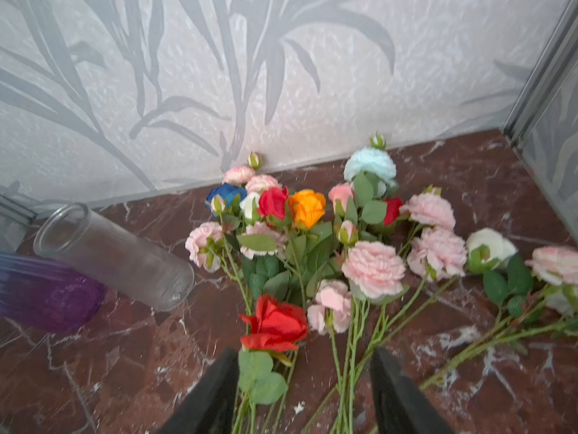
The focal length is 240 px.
the pink bloom at (374, 267) distance (gripper tips): 20.6 cm
the red bloom at (393, 204) offset left or right: right: 14.8 cm
the red rose at (273, 199) horizontal side vs hand: left
gripper advance to level with the red rose at (273, 199): 27.2 cm
camera range to the red bloom at (393, 204): 38.0 cm
